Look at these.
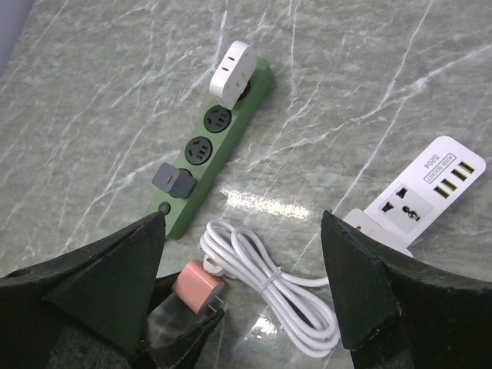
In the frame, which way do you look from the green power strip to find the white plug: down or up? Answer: Up
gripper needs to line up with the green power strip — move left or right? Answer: Left
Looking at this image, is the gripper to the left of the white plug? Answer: No
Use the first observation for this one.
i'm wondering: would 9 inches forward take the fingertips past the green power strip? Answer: Yes
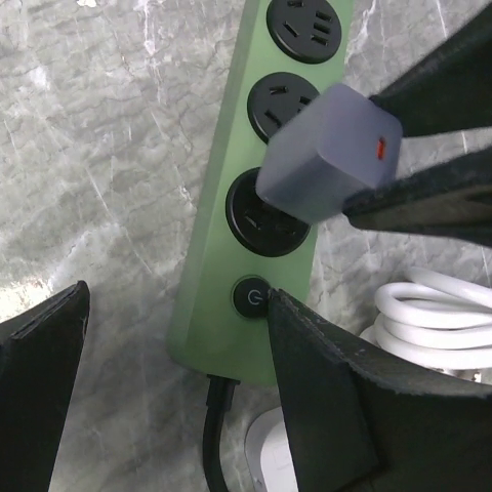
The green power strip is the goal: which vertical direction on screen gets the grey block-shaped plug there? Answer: Down
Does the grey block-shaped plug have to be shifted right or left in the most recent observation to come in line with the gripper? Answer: Left
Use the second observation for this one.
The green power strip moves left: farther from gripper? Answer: No
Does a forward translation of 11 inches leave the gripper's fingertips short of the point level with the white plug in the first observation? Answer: No
